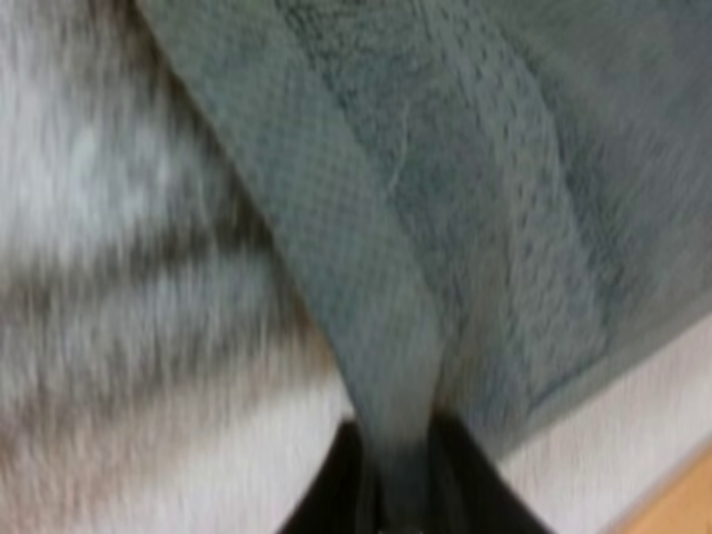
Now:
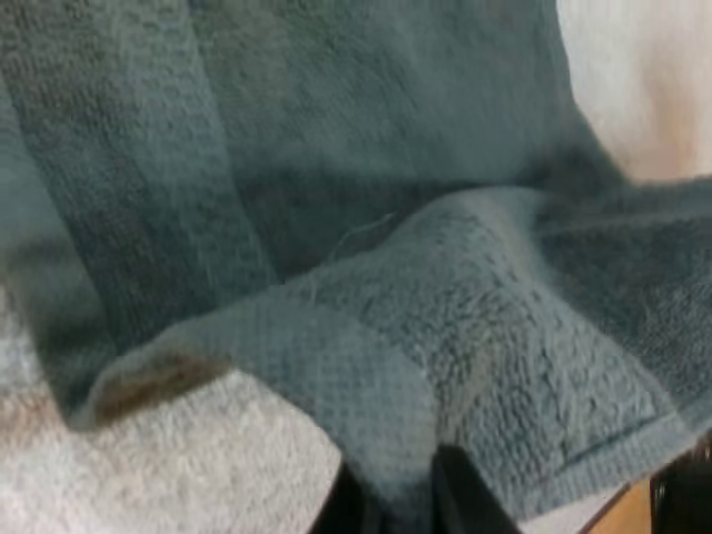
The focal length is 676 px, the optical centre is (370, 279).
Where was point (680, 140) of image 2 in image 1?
out of view
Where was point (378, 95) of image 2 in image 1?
out of view
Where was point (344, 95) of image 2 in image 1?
out of view
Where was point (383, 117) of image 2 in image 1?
out of view
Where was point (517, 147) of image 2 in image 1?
out of view
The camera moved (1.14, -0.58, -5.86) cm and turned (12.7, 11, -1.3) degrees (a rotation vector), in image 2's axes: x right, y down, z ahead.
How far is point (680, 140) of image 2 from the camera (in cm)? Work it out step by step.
In image 1: out of view, so can't triangulate
Depth ~ 46.5 cm
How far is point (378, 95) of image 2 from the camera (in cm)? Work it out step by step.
In image 1: out of view, so can't triangulate
Depth ~ 21.3 cm
